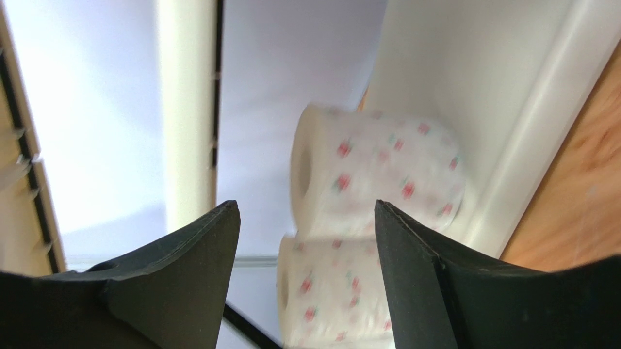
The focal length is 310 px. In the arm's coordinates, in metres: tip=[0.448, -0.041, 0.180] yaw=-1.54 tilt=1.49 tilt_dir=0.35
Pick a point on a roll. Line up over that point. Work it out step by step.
Roll: at (369, 155)
Spot straight below the gripper: (569, 224)
Gap right in the image ≈ -0.047 m
Gap up in the image ≈ 0.055 m
Image right, in the arm's axes = (cos(yaw), sin(yaw)) = (cos(-1.54), sin(-1.54)) = (0.031, -1.000)
Image up, in the arm's axes = (-sin(yaw), cos(yaw)) = (1.000, 0.031)
Move = gap right × image right + gap up × image up = -0.047 × (0.031, -1.000) + 0.055 × (1.000, 0.031) = (0.054, 0.049) m
Goal = tip + move = (0.448, -0.041) + (0.054, 0.049) = (0.502, 0.008) m
Distance to move = √(0.054² + 0.049²) = 0.073 m
Lined up already (within 0.02 m)? 0.073 ≥ 0.02, so no
